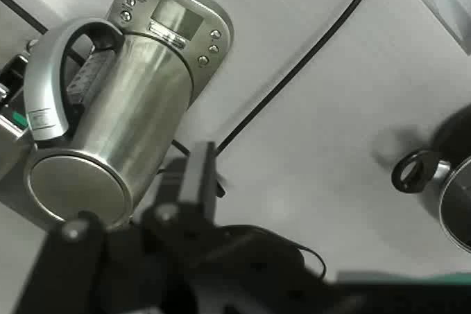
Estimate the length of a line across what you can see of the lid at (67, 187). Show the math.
True size ~ 11.4 cm
Endpoints: (28, 183), (125, 194)
Apparent size = sqrt((125 - 28)**2 + (194 - 183)**2) = 98 px
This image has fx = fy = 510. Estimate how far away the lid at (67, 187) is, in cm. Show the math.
Depth = focal length * true size / apparent size = 510 * 11.4 / 98 = 59.3 cm
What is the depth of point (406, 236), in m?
0.92
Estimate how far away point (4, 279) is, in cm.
117.0
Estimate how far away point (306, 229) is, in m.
0.95
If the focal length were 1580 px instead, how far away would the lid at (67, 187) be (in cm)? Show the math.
Depth = focal length * true size / apparent size = 1580 * 11.4 / 98 = 183.8 cm
